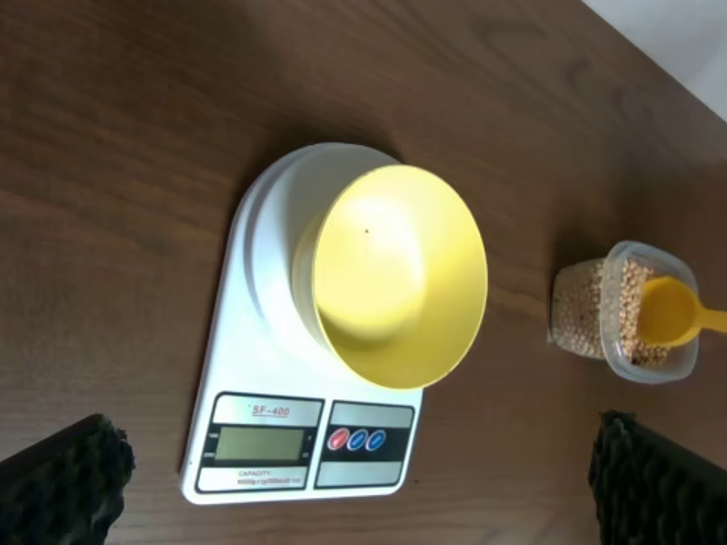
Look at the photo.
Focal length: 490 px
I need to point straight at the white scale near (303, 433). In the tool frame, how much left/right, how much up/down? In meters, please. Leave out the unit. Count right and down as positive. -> -0.036, 0.141
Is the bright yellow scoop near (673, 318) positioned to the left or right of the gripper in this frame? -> right
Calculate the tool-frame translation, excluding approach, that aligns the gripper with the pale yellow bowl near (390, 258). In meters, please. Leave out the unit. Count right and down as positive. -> 0.015, 0.053
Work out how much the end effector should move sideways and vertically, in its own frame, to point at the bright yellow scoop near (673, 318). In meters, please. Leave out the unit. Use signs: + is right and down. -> 0.281, 0.161
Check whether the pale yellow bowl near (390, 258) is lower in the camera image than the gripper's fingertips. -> no
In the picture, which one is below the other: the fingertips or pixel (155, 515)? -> pixel (155, 515)
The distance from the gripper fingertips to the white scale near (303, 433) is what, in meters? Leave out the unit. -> 0.208
